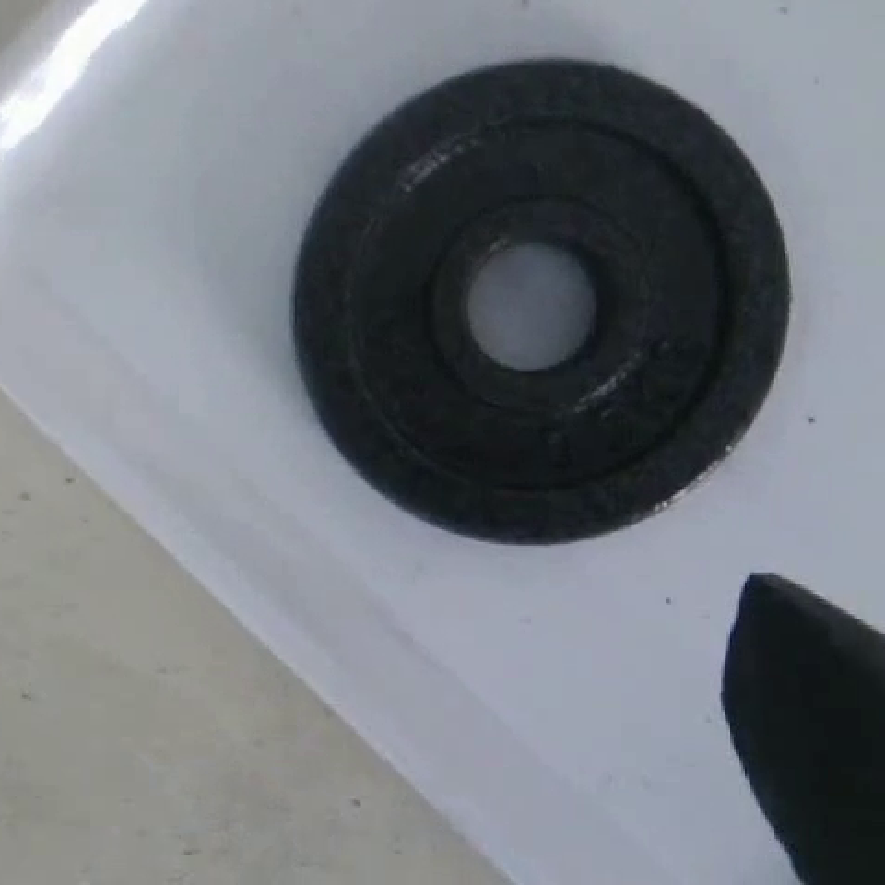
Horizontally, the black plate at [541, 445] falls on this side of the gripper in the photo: right
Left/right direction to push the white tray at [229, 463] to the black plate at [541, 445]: right.
